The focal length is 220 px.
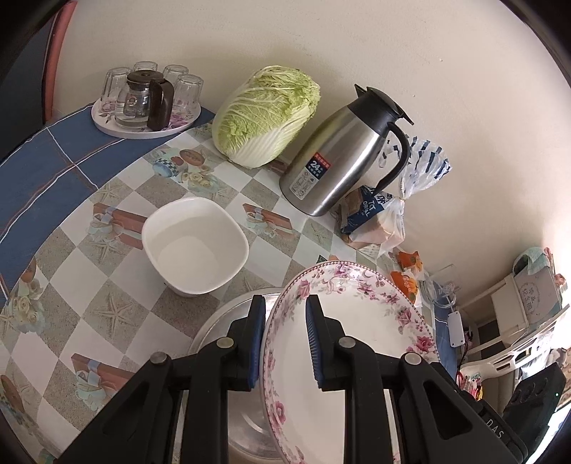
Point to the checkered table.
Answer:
(89,286)

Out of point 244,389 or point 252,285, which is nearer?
point 244,389

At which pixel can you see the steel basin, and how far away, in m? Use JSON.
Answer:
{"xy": [228, 311], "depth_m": 0.200}

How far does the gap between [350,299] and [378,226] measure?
24.7cm

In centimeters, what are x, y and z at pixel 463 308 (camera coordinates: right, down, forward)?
(71.4, 25.4, 63.3)

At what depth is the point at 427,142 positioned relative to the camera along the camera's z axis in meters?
0.318

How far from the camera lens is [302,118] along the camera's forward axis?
322mm

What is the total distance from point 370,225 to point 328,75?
33.0 cm

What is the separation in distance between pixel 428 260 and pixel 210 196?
65.2 centimetres

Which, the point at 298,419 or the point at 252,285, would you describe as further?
the point at 252,285

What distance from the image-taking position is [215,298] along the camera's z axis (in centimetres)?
25.7

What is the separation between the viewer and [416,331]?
0.173 metres

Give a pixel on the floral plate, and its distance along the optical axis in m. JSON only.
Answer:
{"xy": [357, 307], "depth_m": 0.180}

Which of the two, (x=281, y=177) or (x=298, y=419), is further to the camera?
(x=281, y=177)

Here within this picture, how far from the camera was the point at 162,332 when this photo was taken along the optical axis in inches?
7.90

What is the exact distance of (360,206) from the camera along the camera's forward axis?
420mm

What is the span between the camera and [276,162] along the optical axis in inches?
19.15

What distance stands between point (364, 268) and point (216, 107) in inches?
20.84

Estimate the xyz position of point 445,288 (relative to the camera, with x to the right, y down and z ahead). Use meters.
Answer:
(0.455, 0.122, 0.488)

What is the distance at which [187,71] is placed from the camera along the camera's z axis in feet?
1.183
